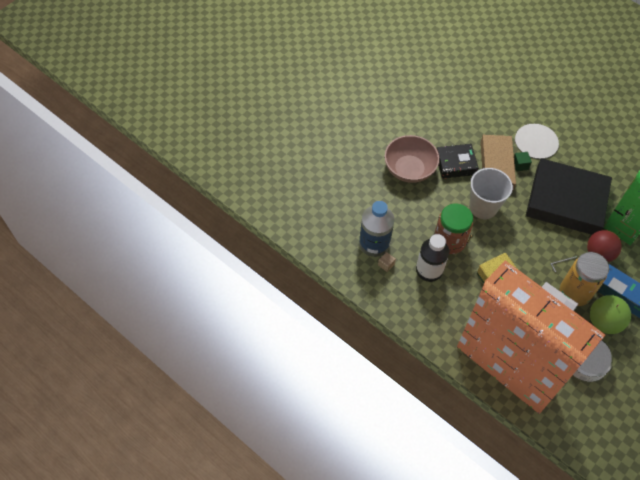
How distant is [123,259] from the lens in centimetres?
166.3

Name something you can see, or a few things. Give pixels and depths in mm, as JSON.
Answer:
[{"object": "ball", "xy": [605, 245], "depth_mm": 1556}]

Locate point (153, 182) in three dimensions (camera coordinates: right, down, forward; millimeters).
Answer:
(-583, -201, 2701)

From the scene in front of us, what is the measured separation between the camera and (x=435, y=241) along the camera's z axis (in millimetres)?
1490

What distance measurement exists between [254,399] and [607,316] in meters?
0.78

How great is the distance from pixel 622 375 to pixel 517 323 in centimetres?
34.8

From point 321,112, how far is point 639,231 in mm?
741

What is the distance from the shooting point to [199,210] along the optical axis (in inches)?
104.15

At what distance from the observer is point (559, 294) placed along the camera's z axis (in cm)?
150.3

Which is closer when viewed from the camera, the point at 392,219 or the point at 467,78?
the point at 392,219

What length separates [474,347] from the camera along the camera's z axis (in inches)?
57.21

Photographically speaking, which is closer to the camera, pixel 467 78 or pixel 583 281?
pixel 583 281

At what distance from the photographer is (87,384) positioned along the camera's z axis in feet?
7.64

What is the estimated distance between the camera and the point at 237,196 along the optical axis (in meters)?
1.68

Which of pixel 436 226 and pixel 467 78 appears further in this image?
pixel 467 78

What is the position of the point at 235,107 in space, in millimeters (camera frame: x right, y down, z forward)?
(-197, -309, 1802)

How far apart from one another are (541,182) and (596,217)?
0.14 m

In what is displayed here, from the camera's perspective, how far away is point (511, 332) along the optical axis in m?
1.31
